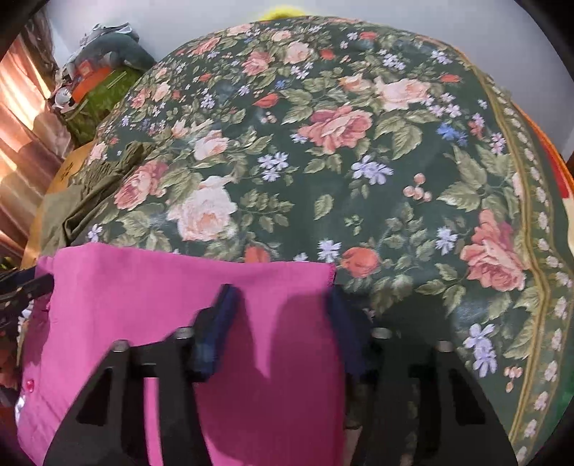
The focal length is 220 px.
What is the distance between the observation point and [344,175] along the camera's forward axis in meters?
0.143

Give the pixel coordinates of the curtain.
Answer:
(22,118)

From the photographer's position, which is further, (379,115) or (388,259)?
(379,115)

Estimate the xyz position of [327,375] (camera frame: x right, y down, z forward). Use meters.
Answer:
(0.021, 0.061, 0.084)

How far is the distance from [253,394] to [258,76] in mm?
351

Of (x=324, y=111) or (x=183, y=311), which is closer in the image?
(x=183, y=311)

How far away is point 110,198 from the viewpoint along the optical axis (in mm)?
141

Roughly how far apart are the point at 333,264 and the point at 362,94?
168mm

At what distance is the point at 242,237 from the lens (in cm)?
13.0

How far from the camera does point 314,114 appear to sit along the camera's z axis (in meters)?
0.176

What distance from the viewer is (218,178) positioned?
145mm

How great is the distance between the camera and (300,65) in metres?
0.226

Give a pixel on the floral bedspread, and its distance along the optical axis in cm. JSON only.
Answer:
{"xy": [359, 151], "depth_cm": 14.7}

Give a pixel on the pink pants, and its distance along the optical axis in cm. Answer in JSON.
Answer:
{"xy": [151, 294], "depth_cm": 10.7}

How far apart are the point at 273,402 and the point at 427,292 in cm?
9.2

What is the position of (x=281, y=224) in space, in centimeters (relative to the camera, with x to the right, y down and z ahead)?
(0.1, -0.8, 13.8)

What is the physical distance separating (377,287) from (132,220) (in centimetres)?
15.9

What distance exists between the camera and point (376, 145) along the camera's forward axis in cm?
14.2

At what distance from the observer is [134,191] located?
0.139 metres

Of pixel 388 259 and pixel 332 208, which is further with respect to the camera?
pixel 332 208
